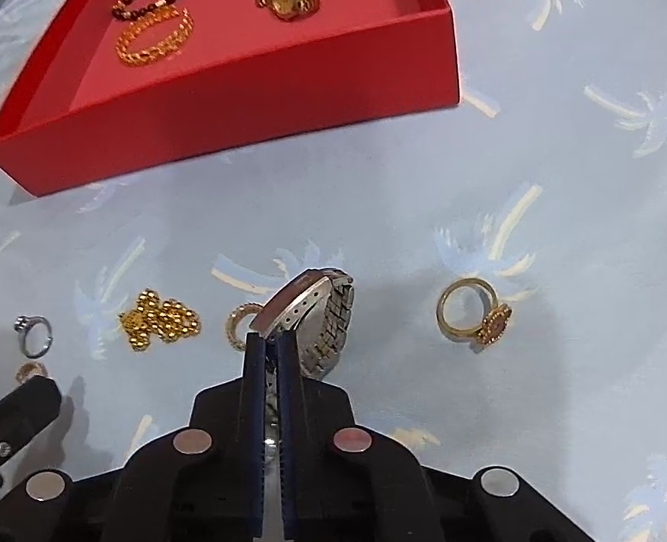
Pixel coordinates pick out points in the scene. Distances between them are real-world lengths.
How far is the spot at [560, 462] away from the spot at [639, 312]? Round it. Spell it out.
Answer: Six centimetres
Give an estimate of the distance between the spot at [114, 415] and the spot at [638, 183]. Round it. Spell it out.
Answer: Twenty-two centimetres
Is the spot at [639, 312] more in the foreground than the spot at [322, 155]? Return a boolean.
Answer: True
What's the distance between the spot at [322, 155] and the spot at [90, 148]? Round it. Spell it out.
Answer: Eleven centimetres
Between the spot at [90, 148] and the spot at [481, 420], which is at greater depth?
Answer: The spot at [90, 148]
